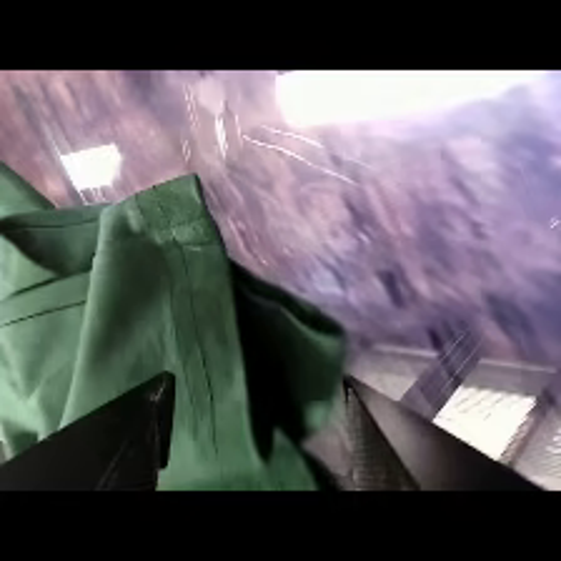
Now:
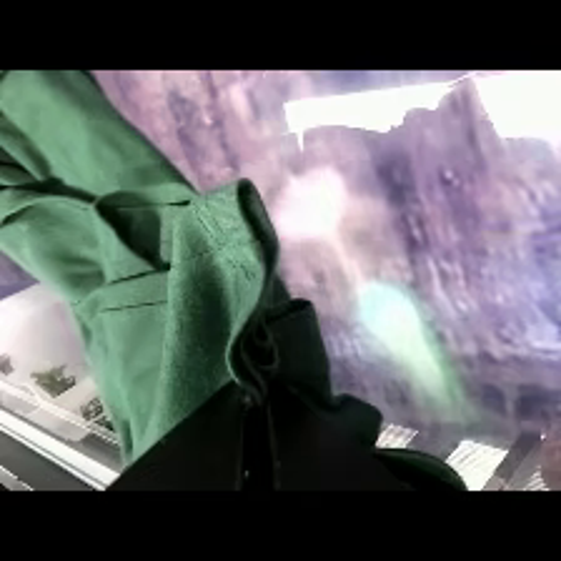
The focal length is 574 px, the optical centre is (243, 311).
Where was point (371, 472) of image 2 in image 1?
on the gripper
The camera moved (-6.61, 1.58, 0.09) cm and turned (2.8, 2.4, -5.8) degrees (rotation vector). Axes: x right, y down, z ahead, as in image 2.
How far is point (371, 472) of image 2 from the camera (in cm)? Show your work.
Match in image 1: it moves with the camera, so can't triangulate
Estimated depth ≈ 12.8 cm
